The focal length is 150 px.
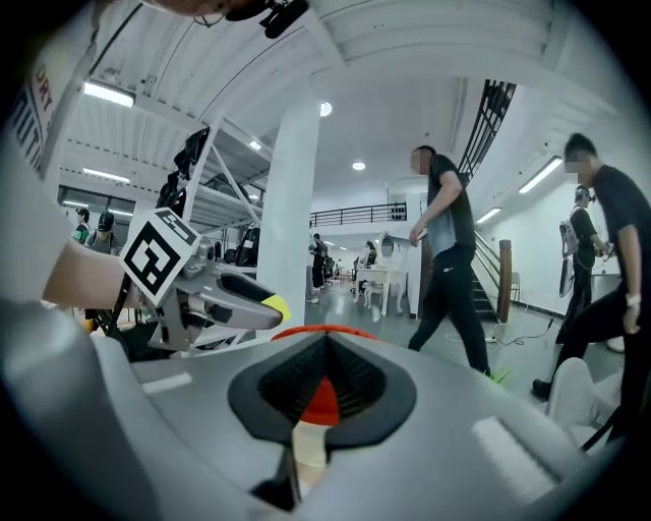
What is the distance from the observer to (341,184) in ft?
23.352

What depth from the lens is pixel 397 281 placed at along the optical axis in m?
2.492

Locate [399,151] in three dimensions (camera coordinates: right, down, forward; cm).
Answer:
(265.8, -401.4, 493.8)

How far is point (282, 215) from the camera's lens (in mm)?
907

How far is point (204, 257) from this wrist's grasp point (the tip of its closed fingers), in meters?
0.170

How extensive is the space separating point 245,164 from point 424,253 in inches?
100.19

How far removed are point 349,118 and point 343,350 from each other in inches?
228.31

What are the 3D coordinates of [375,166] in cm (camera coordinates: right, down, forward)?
(195.4, -380.6, 587.3)

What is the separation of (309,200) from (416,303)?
7.218ft

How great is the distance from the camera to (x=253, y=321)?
14.8 cm

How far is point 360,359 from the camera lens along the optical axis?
0.075 m

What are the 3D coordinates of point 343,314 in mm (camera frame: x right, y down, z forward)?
(230, 1028, 2546)

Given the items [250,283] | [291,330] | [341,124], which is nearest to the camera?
[250,283]

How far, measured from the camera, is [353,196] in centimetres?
696.5

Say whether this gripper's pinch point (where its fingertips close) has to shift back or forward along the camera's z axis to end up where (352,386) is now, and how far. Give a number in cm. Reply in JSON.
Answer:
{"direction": "back", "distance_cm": 2.9}

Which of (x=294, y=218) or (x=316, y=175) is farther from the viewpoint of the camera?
(x=316, y=175)

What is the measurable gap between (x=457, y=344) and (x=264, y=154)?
101.01 inches

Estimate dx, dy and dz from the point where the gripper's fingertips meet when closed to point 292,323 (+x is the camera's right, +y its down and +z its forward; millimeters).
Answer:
(-239, 391, 837)

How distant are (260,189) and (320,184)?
287.3 cm

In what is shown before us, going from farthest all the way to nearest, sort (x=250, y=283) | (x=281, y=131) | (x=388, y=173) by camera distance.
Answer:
(x=388, y=173)
(x=281, y=131)
(x=250, y=283)

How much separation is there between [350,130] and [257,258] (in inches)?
220.13

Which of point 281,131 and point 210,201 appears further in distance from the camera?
point 281,131

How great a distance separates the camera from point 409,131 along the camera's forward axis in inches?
158.03

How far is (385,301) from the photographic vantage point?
7.919 ft

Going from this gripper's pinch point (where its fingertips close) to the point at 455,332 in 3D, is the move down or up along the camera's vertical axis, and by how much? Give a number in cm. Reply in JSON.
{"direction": "down", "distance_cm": 93.0}

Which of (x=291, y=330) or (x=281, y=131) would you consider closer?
(x=291, y=330)

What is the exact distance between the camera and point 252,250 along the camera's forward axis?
3.283 feet
